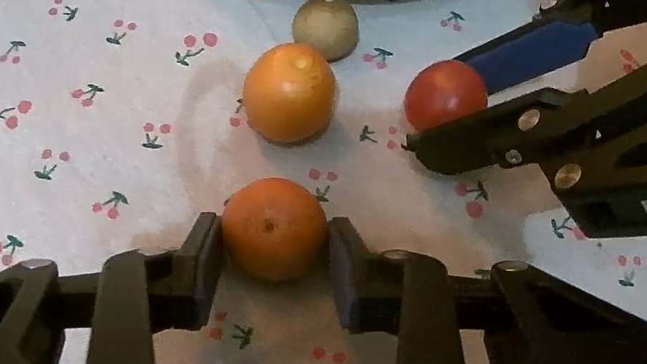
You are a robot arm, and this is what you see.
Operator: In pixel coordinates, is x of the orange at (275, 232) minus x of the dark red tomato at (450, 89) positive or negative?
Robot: negative
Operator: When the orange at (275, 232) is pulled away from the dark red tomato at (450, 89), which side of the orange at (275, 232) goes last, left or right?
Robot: right
